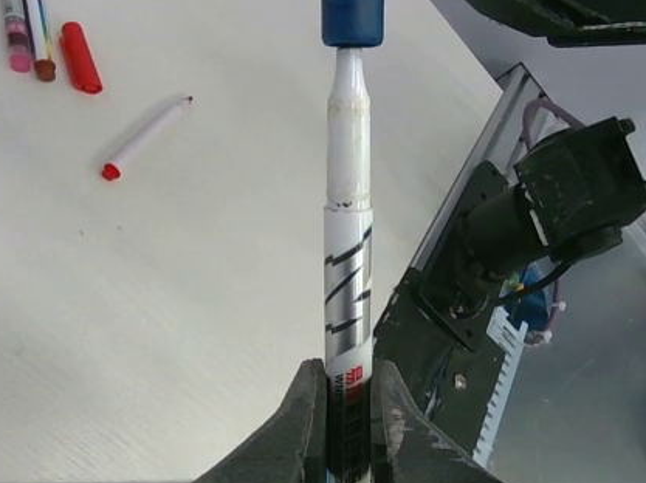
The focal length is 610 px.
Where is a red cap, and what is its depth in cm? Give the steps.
Pixel: (82, 73)
Edge pixels: (65, 23), (90, 93)
Span in the image = √((90 − 65)² + (93 − 23)²) = 74 px
Real span ≈ 4.2 cm
Depth = focal length × real span / span in the image = 610 × 4.2 / 74 = 34.6 cm
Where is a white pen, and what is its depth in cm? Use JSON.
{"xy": [149, 132], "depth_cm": 35.1}
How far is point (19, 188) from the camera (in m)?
0.30
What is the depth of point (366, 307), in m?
0.12
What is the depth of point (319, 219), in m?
0.42
